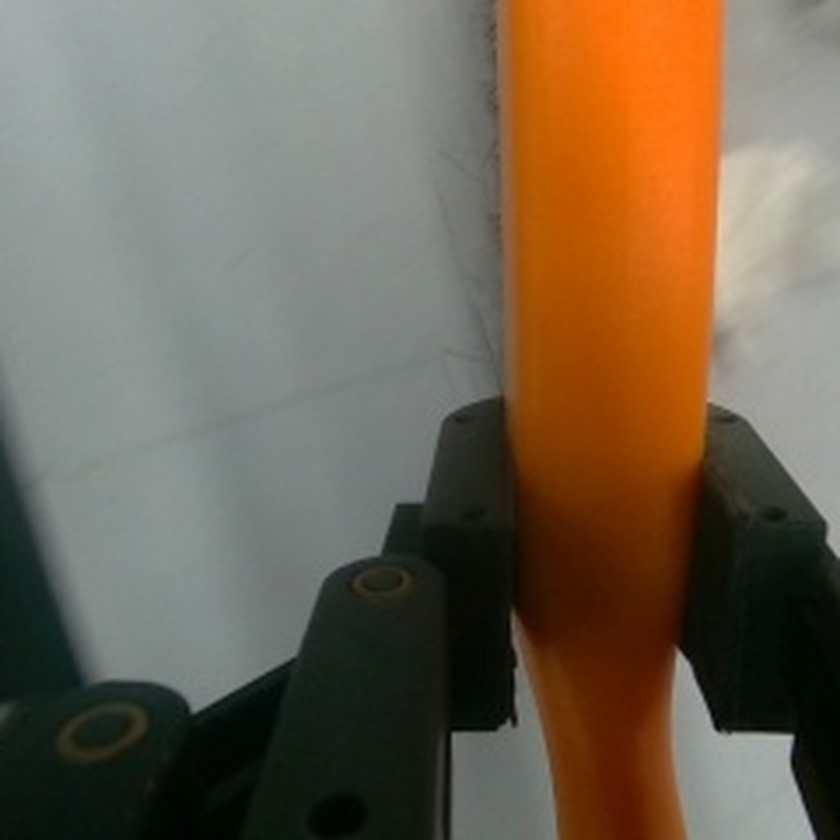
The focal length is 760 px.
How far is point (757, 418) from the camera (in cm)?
15.3
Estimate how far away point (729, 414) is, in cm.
10.5
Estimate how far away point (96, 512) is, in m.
0.169
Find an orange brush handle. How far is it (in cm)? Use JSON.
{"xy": [610, 61], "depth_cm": 7.3}
